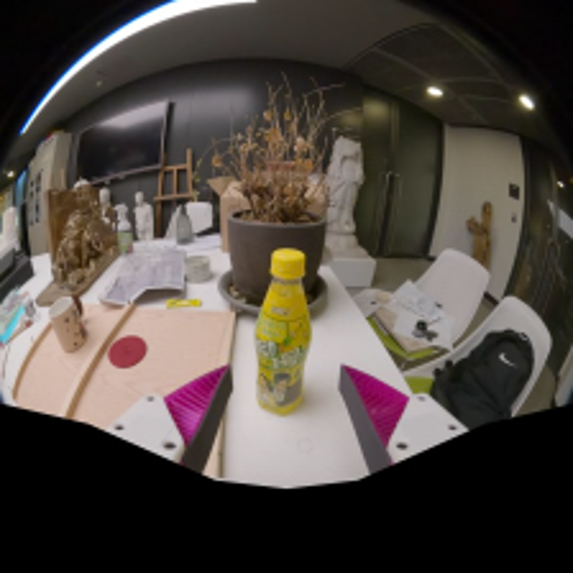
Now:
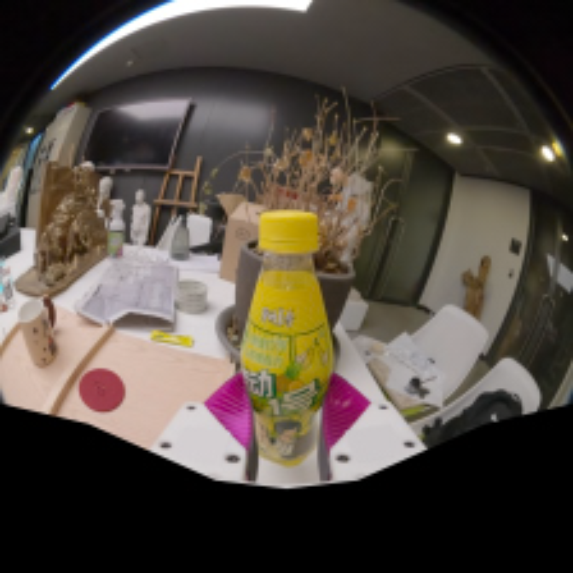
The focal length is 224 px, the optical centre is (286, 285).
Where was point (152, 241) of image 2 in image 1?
[159, 234]
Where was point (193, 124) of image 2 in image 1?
[176, 120]
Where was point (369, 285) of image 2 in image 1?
[376, 242]
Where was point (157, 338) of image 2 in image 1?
[171, 305]
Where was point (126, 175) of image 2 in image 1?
[121, 182]
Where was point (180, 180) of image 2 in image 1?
[175, 174]
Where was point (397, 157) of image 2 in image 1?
[383, 115]
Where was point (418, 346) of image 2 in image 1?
[423, 292]
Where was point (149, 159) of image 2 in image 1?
[141, 163]
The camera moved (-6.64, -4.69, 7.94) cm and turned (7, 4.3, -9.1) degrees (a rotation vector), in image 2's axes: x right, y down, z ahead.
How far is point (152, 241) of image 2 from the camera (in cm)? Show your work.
Match in image 1: (159, 234)
Lens distortion: too large to triangulate
Depth by eye ≈ 221.3 cm
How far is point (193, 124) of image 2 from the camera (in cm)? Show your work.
Match in image 1: (176, 120)
Lens distortion: too large to triangulate
Depth by eye ≈ 184.0 cm
